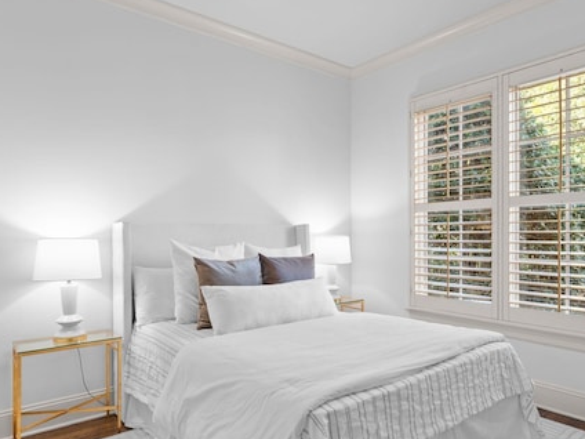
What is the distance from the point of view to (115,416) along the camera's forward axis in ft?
10.3

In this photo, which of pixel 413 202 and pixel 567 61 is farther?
pixel 413 202

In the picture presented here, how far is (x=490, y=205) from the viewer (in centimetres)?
345

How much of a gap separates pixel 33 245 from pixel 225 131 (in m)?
1.65

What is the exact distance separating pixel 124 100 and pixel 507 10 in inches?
111

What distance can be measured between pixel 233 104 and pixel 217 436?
8.99 feet

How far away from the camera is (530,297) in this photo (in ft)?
10.6

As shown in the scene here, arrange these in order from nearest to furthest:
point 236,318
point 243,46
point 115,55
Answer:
point 236,318
point 115,55
point 243,46

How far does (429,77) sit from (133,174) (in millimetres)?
2543

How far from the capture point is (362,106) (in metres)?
4.63

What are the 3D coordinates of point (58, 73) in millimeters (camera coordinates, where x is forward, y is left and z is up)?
(3054, 1493, 931)

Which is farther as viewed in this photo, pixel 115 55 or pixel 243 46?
pixel 243 46

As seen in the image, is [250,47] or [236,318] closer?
[236,318]

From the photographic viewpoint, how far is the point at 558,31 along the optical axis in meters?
3.09

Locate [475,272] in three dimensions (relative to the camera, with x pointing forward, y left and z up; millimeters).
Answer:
(3567, -1430, -415)

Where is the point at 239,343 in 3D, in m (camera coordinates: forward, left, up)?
(2.33, 0.26, -0.62)

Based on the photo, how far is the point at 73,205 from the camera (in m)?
3.09

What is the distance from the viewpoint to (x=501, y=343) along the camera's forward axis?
7.69 ft

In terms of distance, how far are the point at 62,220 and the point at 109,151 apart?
1.84 feet

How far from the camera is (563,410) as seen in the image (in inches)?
118

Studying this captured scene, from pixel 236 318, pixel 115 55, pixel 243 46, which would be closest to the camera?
pixel 236 318

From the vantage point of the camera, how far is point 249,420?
1771 mm

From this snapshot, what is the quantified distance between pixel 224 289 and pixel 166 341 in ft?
1.42
